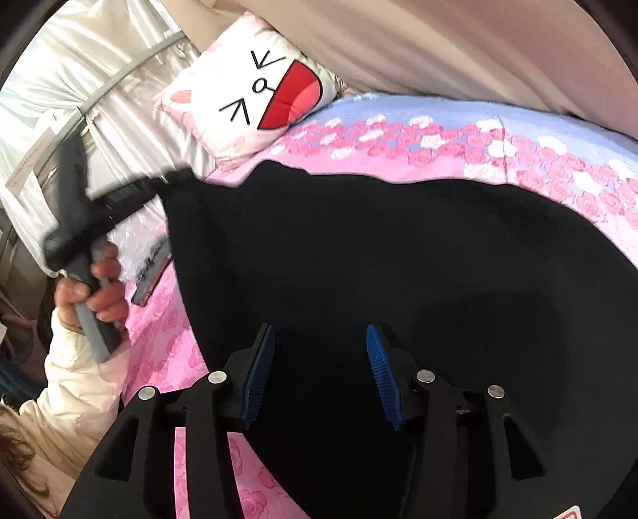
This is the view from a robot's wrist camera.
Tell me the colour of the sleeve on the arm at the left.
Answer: The sleeve is cream.
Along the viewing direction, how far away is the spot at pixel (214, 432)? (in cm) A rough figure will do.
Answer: The camera is 5 cm from the spot at pixel (214, 432).
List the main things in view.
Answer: Black fabric, clamp-like tool, hand, face-print pillow, floral bedding, gripper jaws
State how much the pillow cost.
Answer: I can't tell the pillow's price from the photo.
